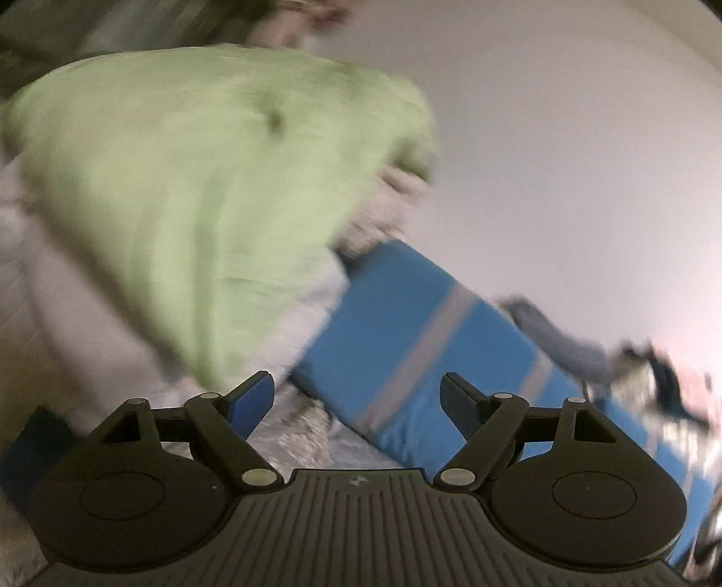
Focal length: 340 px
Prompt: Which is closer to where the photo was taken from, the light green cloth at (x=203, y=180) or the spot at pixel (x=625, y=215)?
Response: the light green cloth at (x=203, y=180)

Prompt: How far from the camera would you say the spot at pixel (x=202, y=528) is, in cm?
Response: 4.1 centimetres

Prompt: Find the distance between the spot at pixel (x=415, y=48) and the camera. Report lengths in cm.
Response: 90.6 centimetres

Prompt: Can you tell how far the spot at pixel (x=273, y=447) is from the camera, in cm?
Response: 40.7 centimetres

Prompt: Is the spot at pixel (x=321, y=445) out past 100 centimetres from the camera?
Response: nope

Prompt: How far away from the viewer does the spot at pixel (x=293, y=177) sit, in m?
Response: 0.244 metres

